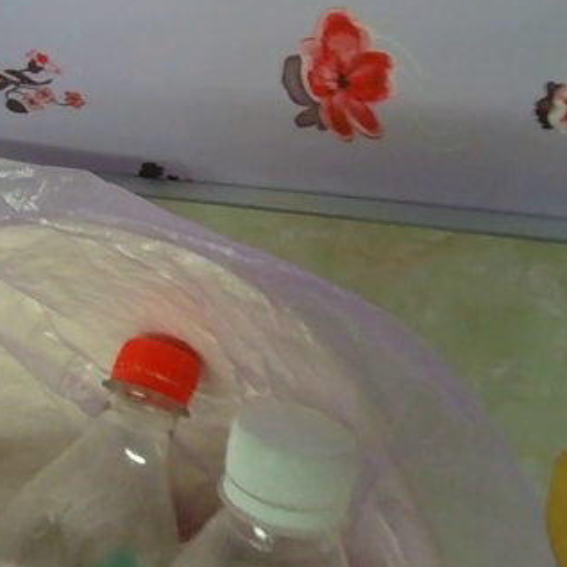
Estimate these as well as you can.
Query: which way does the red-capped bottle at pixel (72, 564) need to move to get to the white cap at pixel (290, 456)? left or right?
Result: Right
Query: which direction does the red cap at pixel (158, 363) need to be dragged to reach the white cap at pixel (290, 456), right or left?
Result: Right
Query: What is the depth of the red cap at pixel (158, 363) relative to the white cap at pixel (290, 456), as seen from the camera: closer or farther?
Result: Farther
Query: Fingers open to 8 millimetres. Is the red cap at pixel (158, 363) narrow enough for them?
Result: Nope
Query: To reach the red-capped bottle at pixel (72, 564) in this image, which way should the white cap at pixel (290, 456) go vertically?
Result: Down
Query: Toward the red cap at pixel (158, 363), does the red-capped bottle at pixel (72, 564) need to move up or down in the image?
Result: Up
